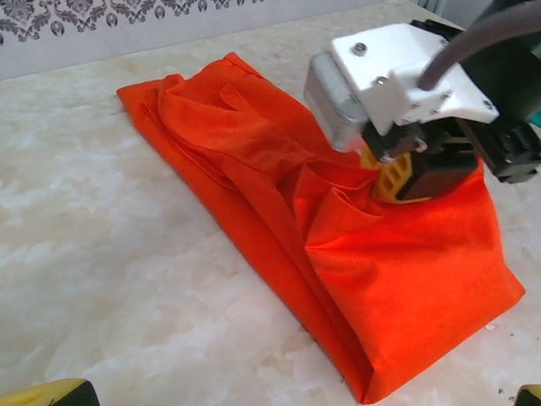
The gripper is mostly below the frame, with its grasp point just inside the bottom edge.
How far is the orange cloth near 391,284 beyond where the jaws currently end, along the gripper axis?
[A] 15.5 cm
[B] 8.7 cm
[A] 15.5 cm
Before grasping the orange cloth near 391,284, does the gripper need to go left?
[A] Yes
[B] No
[B] No
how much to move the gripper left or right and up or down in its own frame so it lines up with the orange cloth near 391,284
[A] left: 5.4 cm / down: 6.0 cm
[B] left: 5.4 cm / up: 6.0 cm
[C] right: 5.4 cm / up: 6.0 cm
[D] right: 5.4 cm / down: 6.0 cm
[D] right: 5.4 cm / down: 6.0 cm
